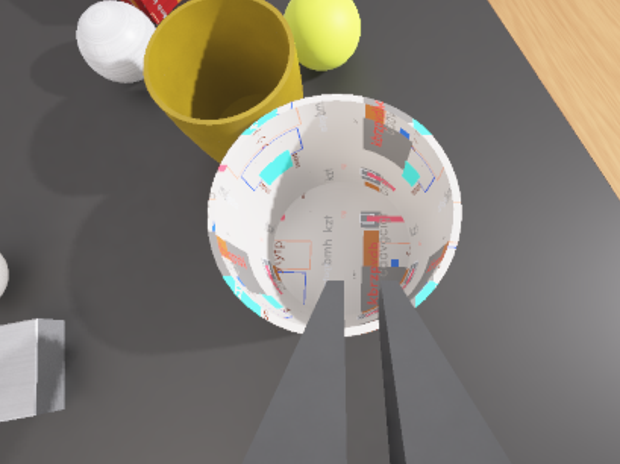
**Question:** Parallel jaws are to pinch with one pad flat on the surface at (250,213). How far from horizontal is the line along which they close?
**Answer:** approx. 8 deg

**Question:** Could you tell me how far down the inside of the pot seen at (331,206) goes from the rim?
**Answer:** approx. 0.085 m

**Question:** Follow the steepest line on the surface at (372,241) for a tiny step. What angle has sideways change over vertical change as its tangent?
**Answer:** approx. 90 deg

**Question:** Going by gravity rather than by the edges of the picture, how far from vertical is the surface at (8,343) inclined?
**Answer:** approx. 90 deg

